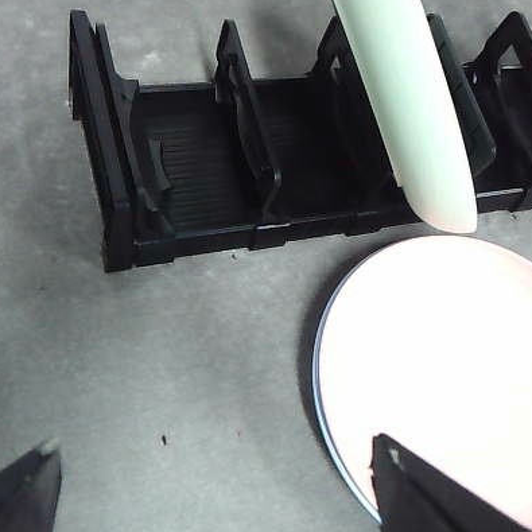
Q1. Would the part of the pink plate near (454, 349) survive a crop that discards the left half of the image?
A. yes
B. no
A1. A

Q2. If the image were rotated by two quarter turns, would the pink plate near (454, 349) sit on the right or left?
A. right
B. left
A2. B

